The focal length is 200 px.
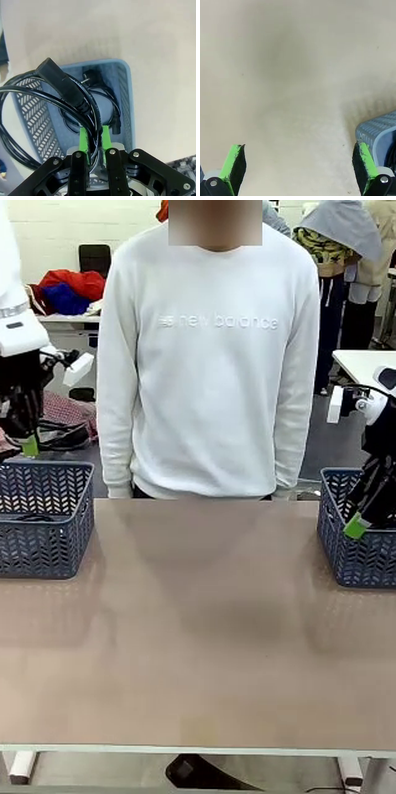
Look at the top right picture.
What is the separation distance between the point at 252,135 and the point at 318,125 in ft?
0.393

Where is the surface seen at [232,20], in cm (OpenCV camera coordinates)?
(-12.3, -14.3, 34.9)

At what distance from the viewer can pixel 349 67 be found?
1.143ft

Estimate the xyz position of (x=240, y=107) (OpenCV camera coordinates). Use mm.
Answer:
(-103, 16, 355)

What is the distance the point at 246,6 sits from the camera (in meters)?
0.348

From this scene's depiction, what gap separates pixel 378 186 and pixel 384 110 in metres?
0.291

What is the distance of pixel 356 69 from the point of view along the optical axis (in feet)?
1.142

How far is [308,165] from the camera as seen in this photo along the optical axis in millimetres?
356

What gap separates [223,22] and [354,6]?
0.250 m

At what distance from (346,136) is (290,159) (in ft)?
0.357

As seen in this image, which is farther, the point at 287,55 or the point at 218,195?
the point at 287,55

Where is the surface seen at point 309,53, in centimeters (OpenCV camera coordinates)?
(2.0, -7.7, 34.9)

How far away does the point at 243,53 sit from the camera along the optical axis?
0.351 metres

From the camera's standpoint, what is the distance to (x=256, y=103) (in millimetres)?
354

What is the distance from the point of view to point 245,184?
0.361 m

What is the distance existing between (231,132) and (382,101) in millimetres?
282

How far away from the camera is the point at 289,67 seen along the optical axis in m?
0.350

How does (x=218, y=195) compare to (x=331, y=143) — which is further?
(x=331, y=143)

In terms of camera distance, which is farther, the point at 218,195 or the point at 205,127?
the point at 205,127

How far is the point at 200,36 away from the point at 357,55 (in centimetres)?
30.0

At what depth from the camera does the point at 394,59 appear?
34.6 cm
